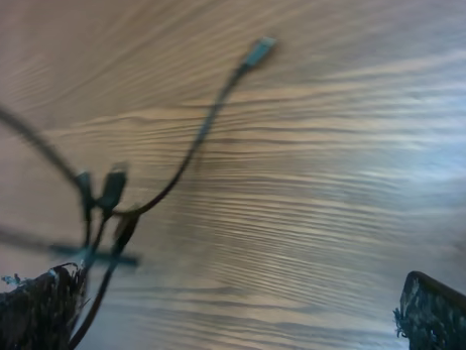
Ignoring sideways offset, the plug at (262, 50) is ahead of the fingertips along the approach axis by 20.3 cm.
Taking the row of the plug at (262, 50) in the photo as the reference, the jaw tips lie below it.
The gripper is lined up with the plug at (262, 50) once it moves 1.3 cm to the right and 4.7 cm up.
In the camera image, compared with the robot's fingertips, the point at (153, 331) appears lower.
